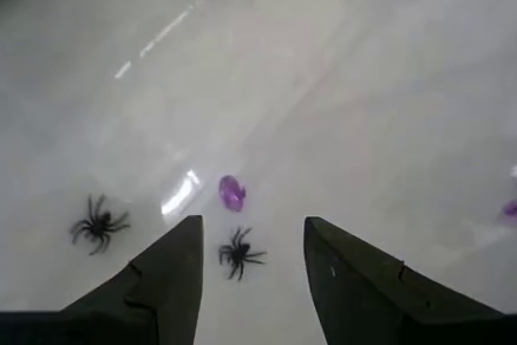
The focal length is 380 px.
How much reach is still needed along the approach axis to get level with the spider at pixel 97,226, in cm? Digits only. 10.5
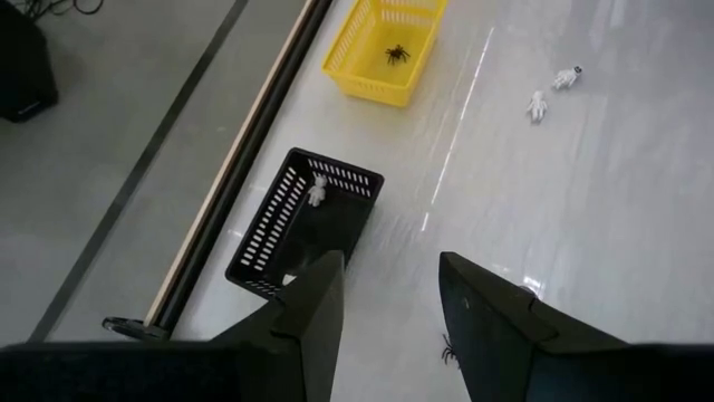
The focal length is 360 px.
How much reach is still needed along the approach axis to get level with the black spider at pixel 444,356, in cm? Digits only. 18.0
